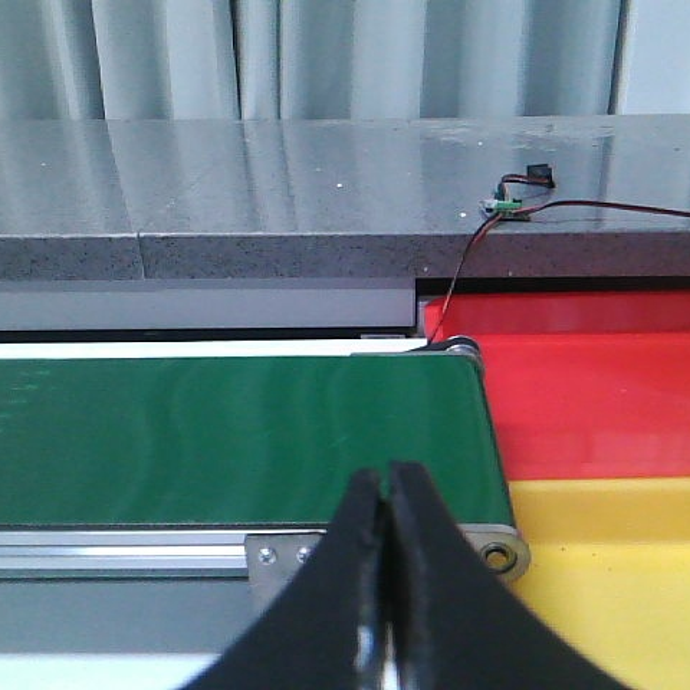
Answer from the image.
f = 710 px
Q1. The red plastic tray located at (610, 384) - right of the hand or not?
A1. Yes

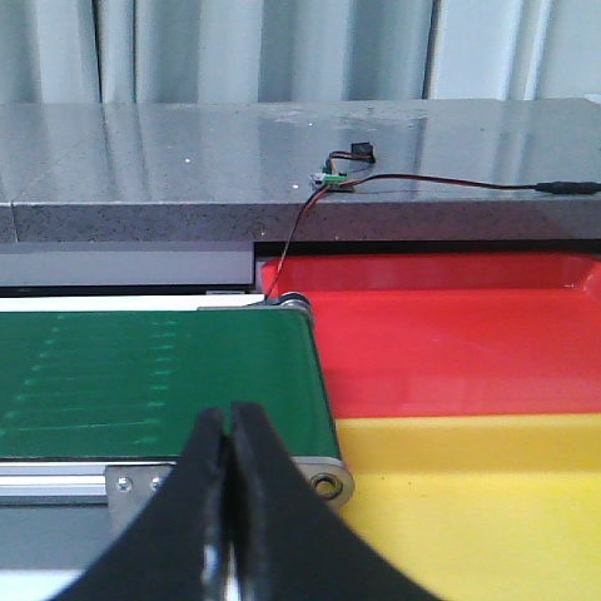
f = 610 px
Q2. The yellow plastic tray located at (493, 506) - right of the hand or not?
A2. Yes

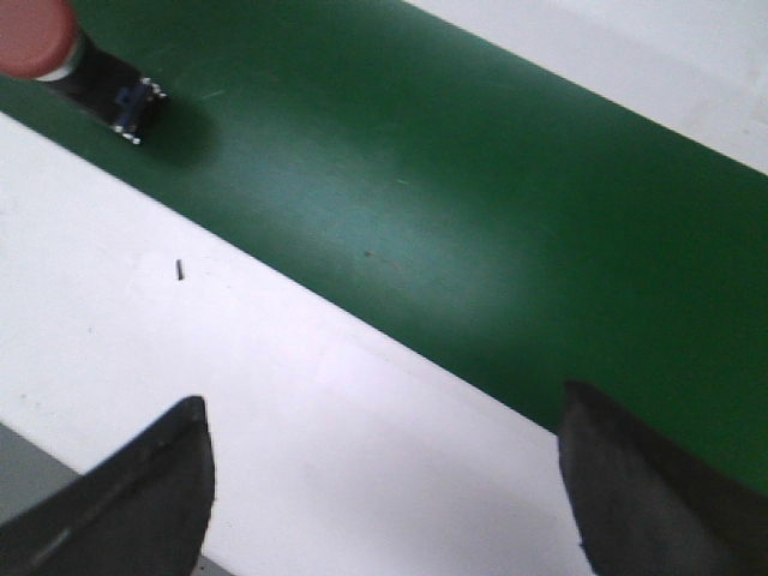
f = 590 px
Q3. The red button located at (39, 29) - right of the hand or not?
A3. No

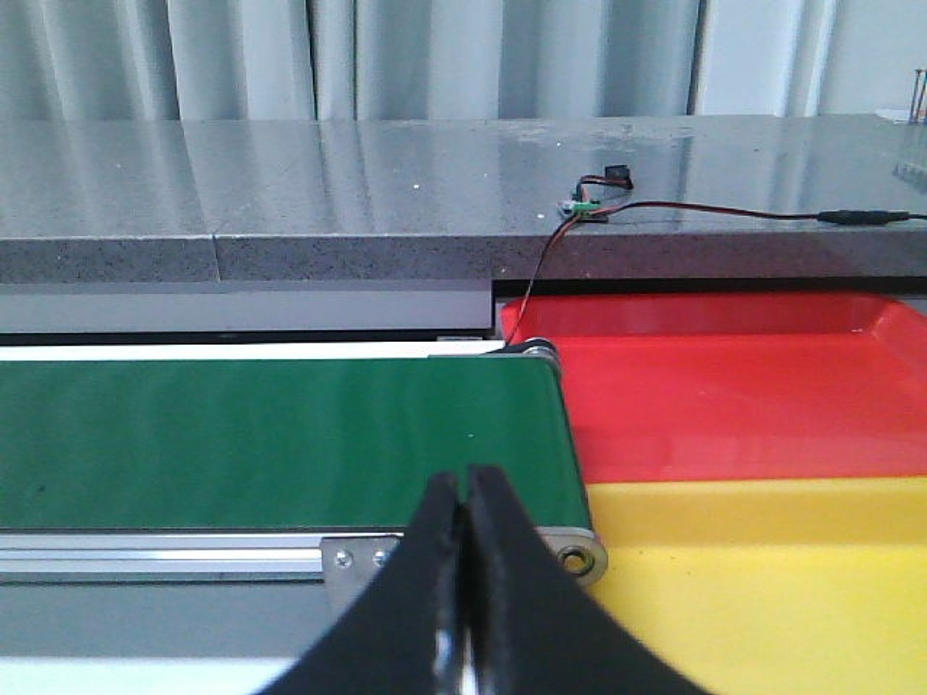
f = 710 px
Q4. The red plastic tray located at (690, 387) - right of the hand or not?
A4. Yes

